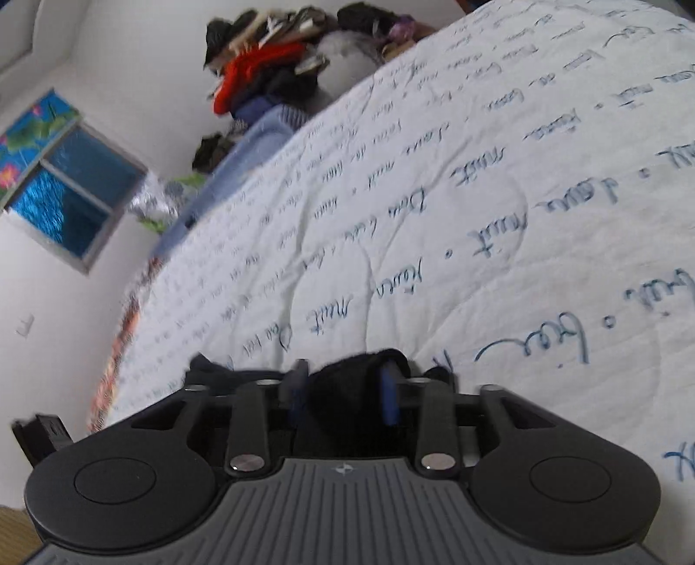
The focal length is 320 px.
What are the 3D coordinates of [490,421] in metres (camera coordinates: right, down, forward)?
(0.034, 0.030, 0.066)

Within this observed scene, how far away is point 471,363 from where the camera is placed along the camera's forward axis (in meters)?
0.125

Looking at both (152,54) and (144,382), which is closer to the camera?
(144,382)

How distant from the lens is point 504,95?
188 mm

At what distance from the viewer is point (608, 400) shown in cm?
7.7

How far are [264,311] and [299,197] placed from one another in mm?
146

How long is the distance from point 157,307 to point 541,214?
0.776 m

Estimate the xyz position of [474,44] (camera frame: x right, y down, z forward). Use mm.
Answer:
(143, -276, 260)

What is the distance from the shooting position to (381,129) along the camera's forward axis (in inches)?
11.83

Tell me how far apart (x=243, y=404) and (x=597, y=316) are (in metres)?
0.121

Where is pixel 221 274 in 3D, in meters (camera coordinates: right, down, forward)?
(-0.168, -0.027, 0.421)

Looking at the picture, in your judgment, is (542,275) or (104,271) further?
(104,271)

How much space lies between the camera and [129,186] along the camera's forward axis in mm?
2182

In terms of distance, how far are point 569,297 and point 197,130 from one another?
316.9 centimetres

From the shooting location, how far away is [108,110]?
2002 mm

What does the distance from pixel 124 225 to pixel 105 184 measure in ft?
1.446

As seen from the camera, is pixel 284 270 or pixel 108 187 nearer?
pixel 284 270

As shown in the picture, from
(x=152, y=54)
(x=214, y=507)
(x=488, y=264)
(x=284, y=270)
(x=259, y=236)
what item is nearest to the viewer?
(x=214, y=507)

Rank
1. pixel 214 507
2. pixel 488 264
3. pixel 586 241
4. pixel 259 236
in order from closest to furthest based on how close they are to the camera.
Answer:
pixel 214 507
pixel 586 241
pixel 488 264
pixel 259 236

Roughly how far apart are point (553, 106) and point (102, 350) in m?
2.480

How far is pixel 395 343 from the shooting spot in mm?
160

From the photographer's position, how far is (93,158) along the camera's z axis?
1943mm

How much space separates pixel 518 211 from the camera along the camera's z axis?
141mm
